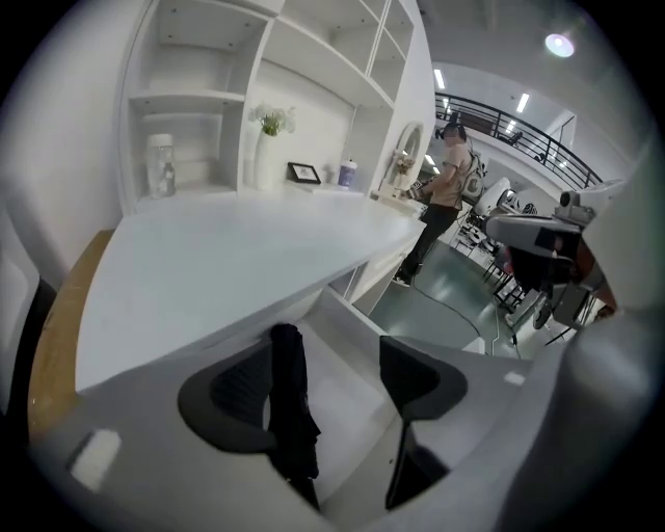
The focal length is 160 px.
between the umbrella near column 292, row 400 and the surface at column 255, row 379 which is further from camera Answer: The umbrella near column 292, row 400
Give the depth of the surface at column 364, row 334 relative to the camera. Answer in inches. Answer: 11.7 in
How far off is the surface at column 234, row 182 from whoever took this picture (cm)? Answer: 36.5 cm
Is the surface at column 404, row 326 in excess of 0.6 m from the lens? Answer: Yes
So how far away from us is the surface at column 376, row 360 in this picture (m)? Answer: 0.290 m
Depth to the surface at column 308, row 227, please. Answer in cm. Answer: 29.5 cm
